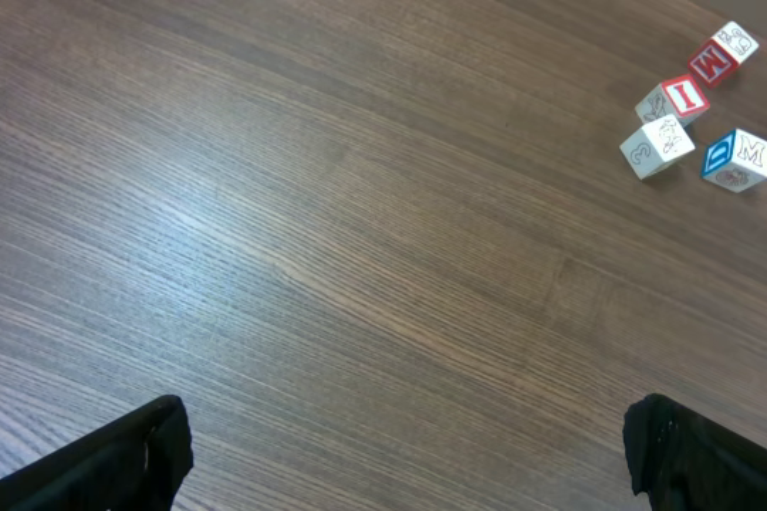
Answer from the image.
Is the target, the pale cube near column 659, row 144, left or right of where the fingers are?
Right!
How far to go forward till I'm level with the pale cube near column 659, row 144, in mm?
Around 245 mm forward.
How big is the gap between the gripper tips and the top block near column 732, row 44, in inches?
15.9 in.
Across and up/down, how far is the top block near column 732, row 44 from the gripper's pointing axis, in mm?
Move 243 mm right and 65 mm up.
